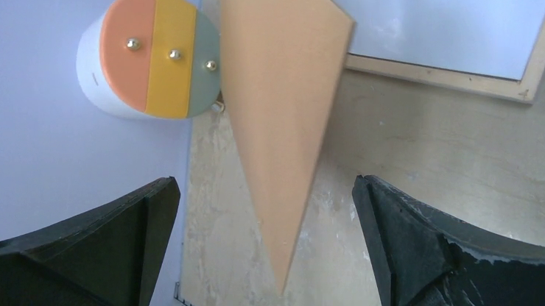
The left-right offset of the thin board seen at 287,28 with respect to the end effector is 1.0 centimetres to the right.
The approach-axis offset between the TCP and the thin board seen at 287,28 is 10.7 centimetres.
